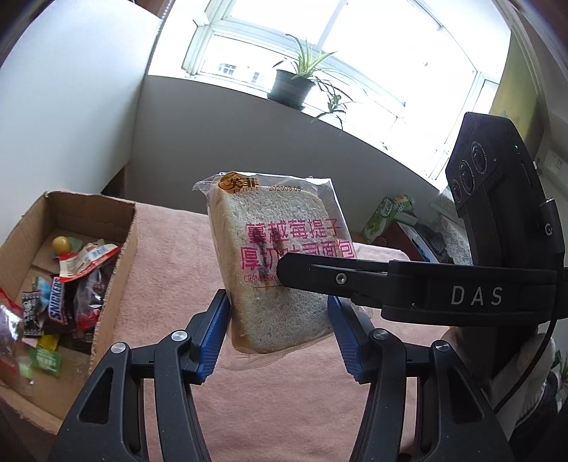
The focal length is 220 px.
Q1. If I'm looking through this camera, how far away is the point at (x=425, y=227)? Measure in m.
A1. 1.068 metres.

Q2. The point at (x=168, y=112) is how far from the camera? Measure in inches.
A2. It's about 22.3 inches away.

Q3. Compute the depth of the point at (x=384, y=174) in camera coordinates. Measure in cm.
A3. The camera is 88.7 centimetres from the point at (x=384, y=174).

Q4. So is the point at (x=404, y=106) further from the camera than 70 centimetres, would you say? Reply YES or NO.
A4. YES

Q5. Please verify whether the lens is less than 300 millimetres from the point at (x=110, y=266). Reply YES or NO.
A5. YES

